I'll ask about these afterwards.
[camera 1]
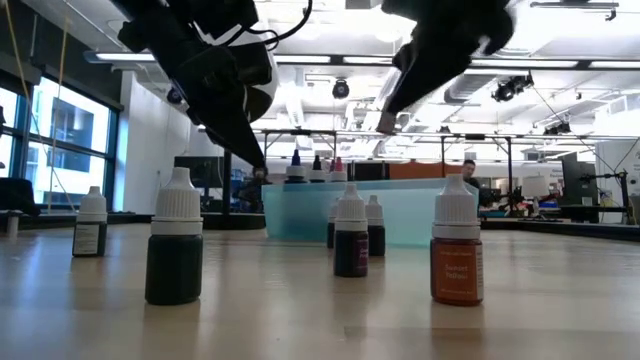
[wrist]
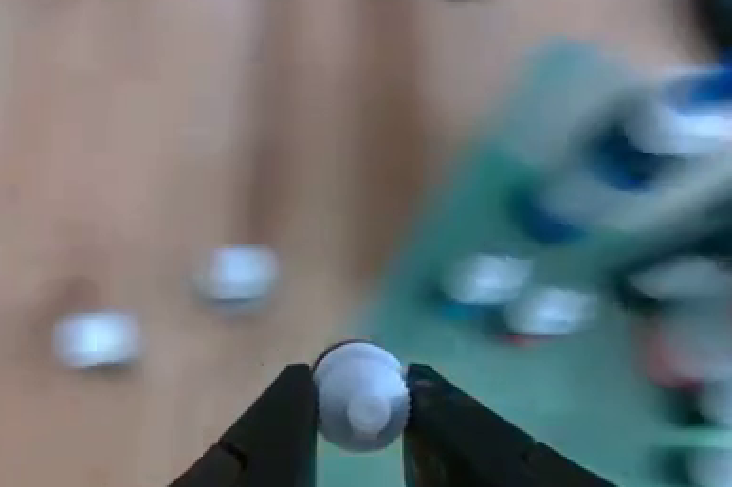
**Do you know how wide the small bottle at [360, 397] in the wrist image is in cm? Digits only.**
1.4

